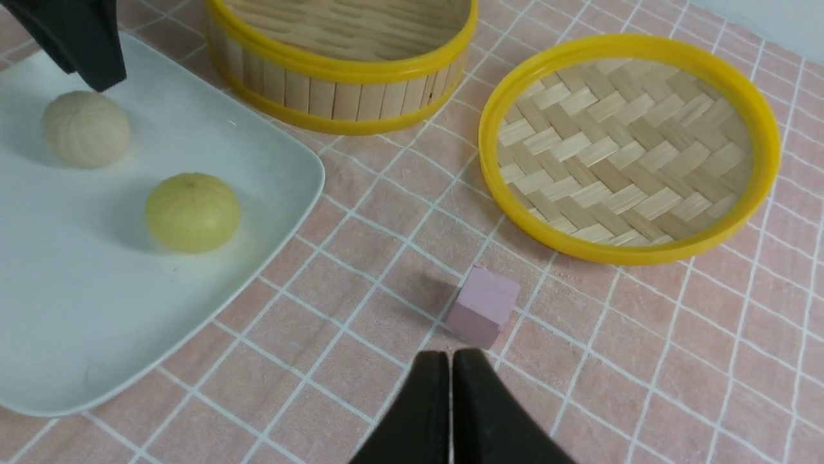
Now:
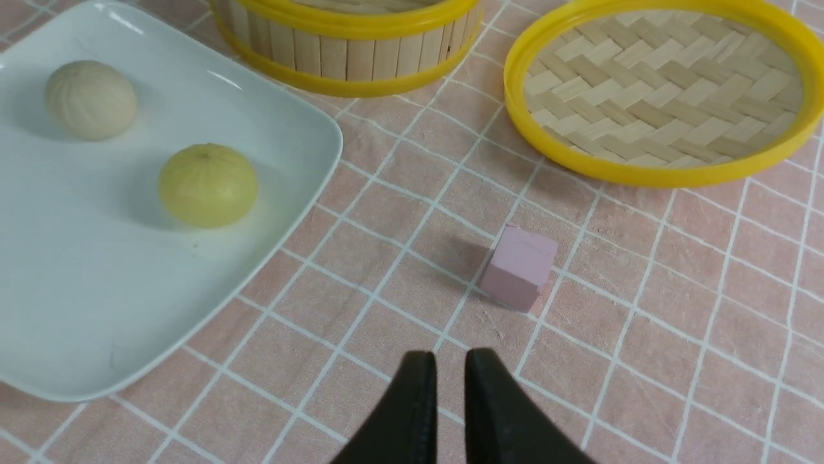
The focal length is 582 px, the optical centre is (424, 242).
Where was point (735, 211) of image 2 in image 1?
[687, 263]
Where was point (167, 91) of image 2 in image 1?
[158, 119]
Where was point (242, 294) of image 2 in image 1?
[217, 319]
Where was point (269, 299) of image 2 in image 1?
[243, 326]
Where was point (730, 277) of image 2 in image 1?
[679, 325]
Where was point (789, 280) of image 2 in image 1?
[733, 330]
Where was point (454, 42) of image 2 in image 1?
[436, 90]
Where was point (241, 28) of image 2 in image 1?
[234, 64]
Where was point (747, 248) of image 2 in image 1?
[696, 298]
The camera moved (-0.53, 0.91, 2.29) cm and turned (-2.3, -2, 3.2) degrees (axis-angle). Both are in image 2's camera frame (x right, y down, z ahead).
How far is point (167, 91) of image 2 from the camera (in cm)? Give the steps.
In image 1: (158, 119)
Lens distortion: small
Without the rotation = (158, 119) rotated by (2.3, 2, -3.2) degrees = (173, 111)
Disparity in y = 111 - 91 = 20 px
Pixels from centre = 111 - 242 = -131 px
Depth = (focal length * move down - pixels from centre * move ahead) / disparity = (582 * 0.91 - (-131) * 2.29) / 20 = (529.62 - (-299.99)) / 20 = 829.61 / 20 = 41.5 cm
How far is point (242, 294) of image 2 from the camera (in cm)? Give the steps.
In image 1: (217, 319)
Lens distortion: small
Without the rotation = (217, 319) rotated by (2.3, 2, -3.2) degrees = (244, 305)
Disparity in y = 305 - 294 = 11 px
Pixels from centre = 305 - 242 = 63 px
Depth = (focal length * move down - pixels from centre * move ahead) / disparity = (582 * 0.91 - 63 * 2.29) / 11 = (529.62 - 144.27) / 11 = 385.35 / 11 = 35.0 cm
